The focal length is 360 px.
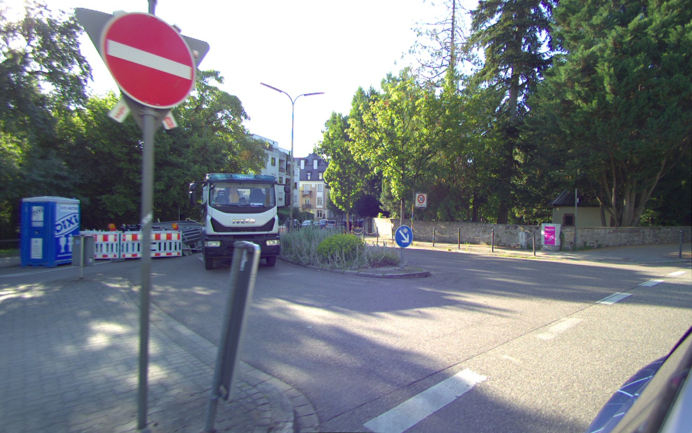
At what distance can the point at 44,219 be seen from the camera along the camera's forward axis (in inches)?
467

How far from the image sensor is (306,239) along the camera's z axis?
44.1 feet

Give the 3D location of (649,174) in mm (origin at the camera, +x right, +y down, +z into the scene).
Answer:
(15782, -1876, 18335)

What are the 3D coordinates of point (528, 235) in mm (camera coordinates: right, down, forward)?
(9501, 1132, 18180)

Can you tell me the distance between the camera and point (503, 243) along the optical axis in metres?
19.8

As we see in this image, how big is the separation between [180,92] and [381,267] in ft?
26.8

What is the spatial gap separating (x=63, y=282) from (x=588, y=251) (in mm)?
18955

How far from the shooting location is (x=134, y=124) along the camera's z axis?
20573mm

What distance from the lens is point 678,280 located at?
8627 mm

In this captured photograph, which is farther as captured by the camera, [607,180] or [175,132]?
[175,132]

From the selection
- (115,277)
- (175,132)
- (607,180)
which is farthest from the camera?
(175,132)

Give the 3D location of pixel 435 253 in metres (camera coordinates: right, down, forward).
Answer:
(4.18, 1.75, 15.82)

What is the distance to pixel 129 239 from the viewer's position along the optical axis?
1371cm

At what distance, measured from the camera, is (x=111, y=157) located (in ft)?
62.0

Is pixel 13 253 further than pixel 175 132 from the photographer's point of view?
No

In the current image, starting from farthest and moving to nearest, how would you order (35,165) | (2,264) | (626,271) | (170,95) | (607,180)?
(607,180)
(35,165)
(2,264)
(626,271)
(170,95)

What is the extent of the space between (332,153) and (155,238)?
65.1 ft

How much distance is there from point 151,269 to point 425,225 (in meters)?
18.9

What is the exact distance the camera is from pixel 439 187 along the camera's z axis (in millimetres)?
24669

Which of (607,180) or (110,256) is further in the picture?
(607,180)

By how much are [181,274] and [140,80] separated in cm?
859

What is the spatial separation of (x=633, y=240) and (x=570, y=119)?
6.92 metres

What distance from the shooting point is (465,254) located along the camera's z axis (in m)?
15.3
